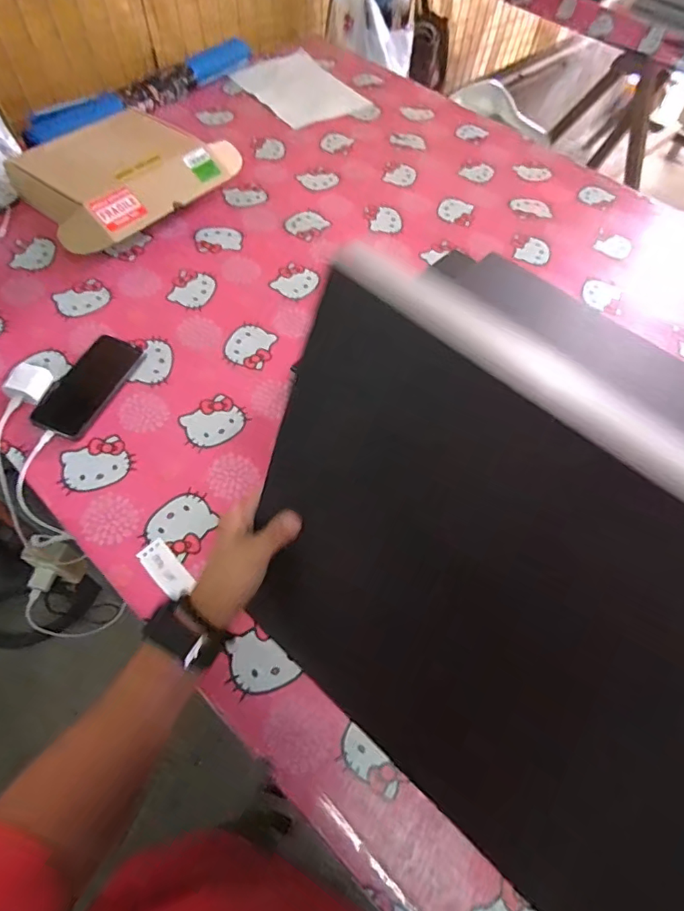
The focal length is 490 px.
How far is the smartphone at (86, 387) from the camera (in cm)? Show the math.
Opposite edges: (123, 340), (50, 431)
True size parallel to the image plane ≈ 16.1 cm
Size in the image = √((123 − 50)² + (431 − 340)²) = 117 px
Depth = focal length × true size / size in the image = 490 × 16.1 / 117 = 67.4 cm
